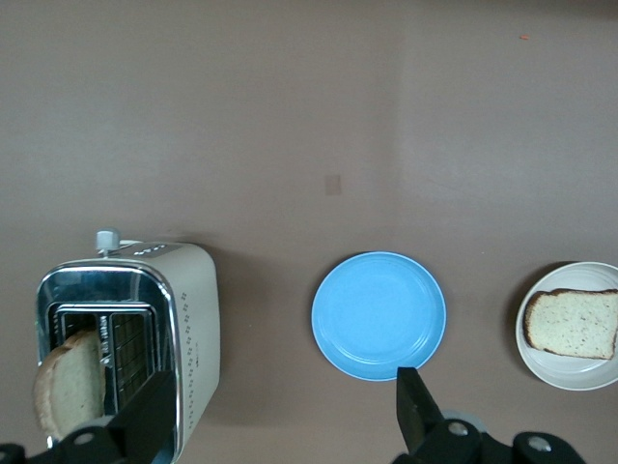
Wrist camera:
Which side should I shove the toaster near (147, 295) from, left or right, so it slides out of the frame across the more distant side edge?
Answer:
left
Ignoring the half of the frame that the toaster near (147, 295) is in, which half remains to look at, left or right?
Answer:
right
